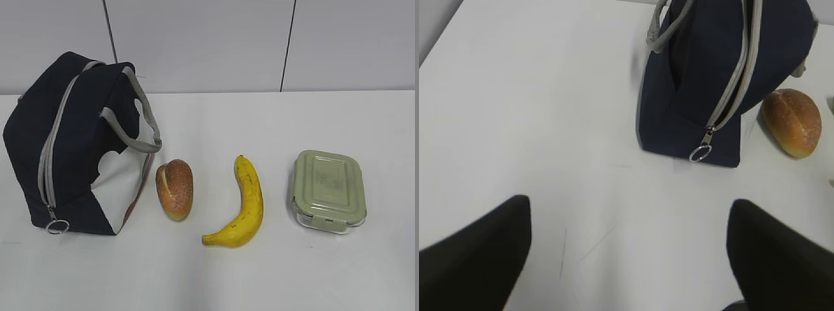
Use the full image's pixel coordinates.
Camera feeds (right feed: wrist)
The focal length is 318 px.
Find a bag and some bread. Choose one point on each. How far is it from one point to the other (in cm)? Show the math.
Bag: pixel (723, 70), depth ≈ 30.0 cm
Bread: pixel (792, 121), depth ≈ 44.0 cm
Difference in the image plane ≈ 14.2 cm
Depth difference = 44.0 - 30.0 = 14.0 cm
Total distance = √(difference in the image plane² + depth difference²) = √(14.2² + 14.0²) = 19.9 cm
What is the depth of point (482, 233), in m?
0.086
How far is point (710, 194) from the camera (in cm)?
39.8
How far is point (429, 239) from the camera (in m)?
0.336
